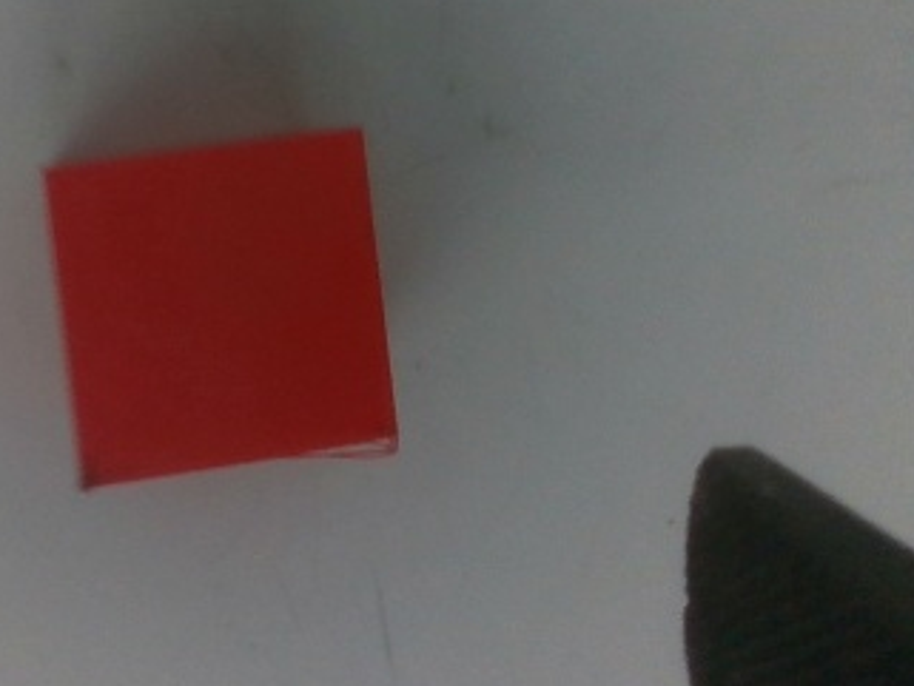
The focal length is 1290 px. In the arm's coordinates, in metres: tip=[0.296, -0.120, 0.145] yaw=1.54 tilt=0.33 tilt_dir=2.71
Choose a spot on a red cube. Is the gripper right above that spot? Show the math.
Red cube: pixel (220, 308)
Going straight down, the gripper lands at: (224, 381)
Offset right in the image ≈ 0.001 m
Offset up in the image ≈ 0.011 m
Image right, in the arm's axes = (cos(yaw), sin(yaw)) = (cos(1.54), sin(1.54)) = (0.031, 1.000)
Image up, in the arm's axes = (-sin(yaw), cos(yaw)) = (-1.000, 0.031)
Move = offset right * image right + offset up * image up = 0.001 * (0.031, 1.000) + 0.011 * (-1.000, 0.031) = (-0.011, 0.001) m
New position = tip + move = (0.296, -0.120) + (-0.011, 0.001) = (0.285, -0.119) m
Distance to move = sqrt((-0.011)^2 + 0.001^2) = 0.011 m
Lined up (within 0.02 m)? 0.011 < 0.02, so yes
